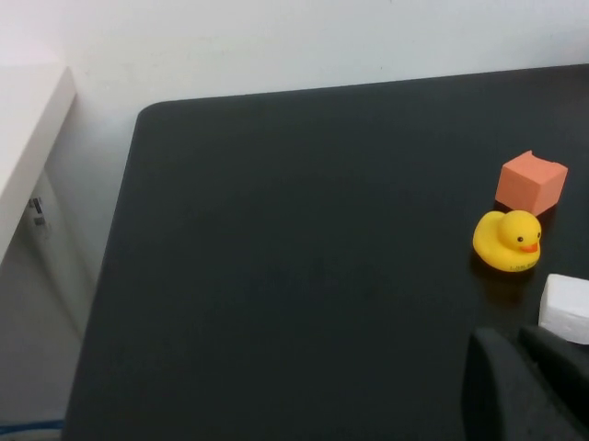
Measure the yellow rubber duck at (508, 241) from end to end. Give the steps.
Real size ≈ 4.8 cm
Opposite edges: (473, 241), (538, 241)
Size in pixels = 538 - 473 = 65 px
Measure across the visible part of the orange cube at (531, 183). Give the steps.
Real size ≈ 5.0 cm
Opposite edges: (501, 173), (559, 192)
Size in pixels = sqrt((559 - 501)^2 + (192 - 173)^2) = 61 px
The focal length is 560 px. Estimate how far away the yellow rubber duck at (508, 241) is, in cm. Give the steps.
Distance = focal length * real size / size in pixels = 560 * 4.8 / 65 = 41.4 cm
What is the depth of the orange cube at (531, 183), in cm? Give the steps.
Distance = focal length * real size / size in pixels = 560 * 5.0 / 61 = 45.9 cm
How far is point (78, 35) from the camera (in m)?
0.64
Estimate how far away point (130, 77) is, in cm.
67.5
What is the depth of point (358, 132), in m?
0.60
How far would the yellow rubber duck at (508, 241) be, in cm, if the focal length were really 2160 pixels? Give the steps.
Distance = focal length * real size / size in pixels = 2160 * 4.8 / 65 = 159.5 cm
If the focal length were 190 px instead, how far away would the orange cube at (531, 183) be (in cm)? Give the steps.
Distance = focal length * real size / size in pixels = 190 * 5.0 / 61 = 15.6 cm
